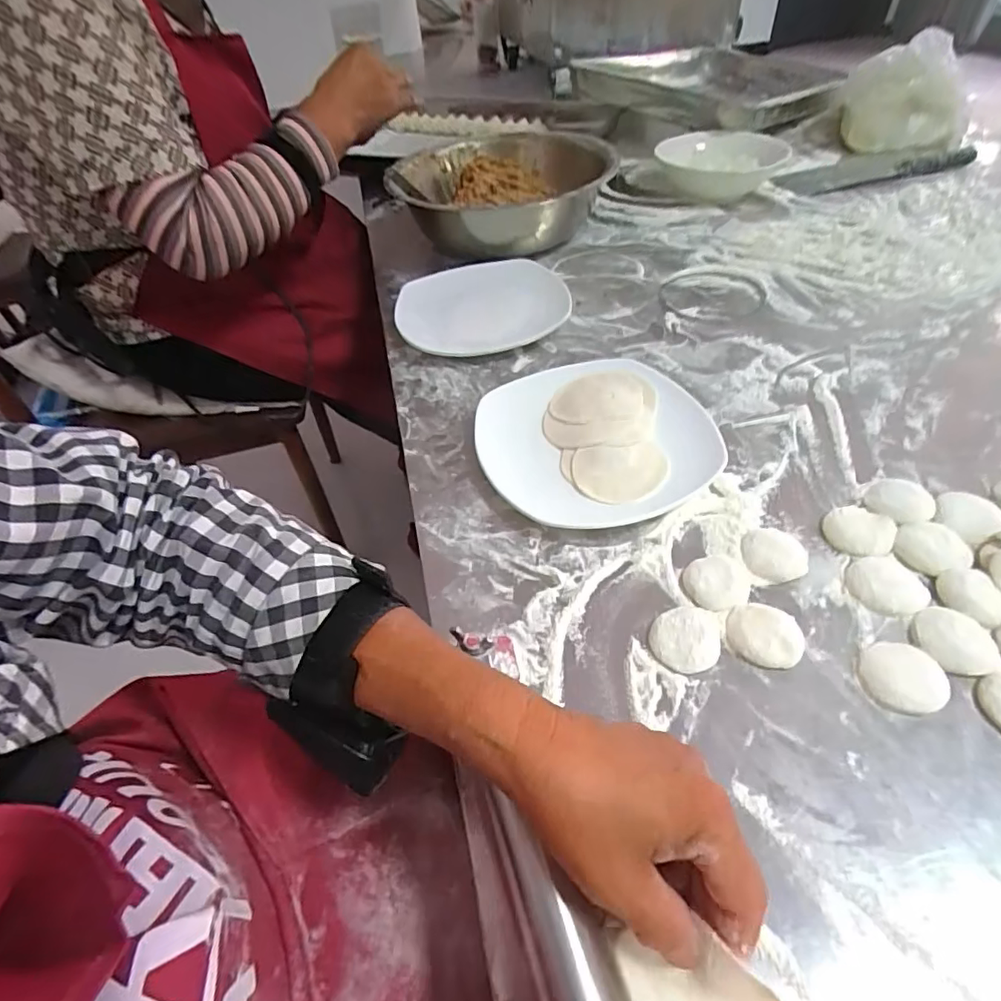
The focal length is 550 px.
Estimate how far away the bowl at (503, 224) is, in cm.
72.6
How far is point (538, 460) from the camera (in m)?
0.43
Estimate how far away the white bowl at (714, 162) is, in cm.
79.3
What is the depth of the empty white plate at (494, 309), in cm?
59.3
